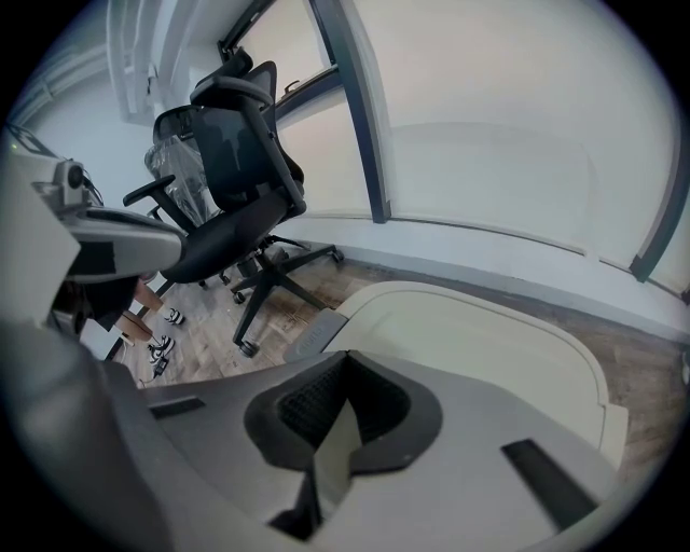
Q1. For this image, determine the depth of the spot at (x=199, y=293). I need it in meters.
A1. 1.079 metres

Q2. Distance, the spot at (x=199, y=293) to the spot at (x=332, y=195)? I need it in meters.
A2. 1.327 metres

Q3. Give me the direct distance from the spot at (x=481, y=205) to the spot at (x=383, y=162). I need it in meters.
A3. 0.538 metres

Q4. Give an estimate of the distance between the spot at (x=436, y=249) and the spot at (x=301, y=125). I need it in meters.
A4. 1.065 metres

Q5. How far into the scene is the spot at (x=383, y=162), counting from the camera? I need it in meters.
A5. 0.750 metres

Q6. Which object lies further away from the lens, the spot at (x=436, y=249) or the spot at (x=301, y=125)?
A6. the spot at (x=301, y=125)

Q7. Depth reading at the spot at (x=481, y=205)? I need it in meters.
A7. 0.615 metres

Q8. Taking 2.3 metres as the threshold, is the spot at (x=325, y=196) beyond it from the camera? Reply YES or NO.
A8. NO

